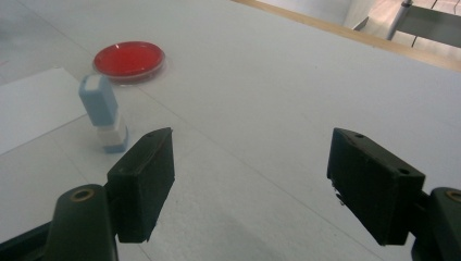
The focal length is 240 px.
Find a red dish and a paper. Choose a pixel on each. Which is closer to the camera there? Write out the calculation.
Red dish: at (128, 61), depth ~ 26.9 cm
Paper: at (40, 103), depth ~ 23.1 cm
Depths: 23.1 < 26.9
Answer: paper
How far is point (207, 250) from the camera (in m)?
0.14
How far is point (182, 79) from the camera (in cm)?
26.9
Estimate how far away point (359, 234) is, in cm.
15.5
